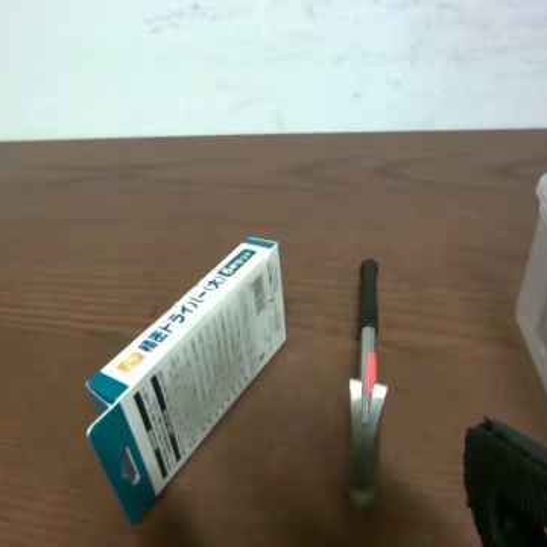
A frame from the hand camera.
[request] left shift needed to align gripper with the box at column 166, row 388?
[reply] yep
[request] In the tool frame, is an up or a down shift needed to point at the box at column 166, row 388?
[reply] down
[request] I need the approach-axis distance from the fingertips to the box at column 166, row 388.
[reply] 4.4 in
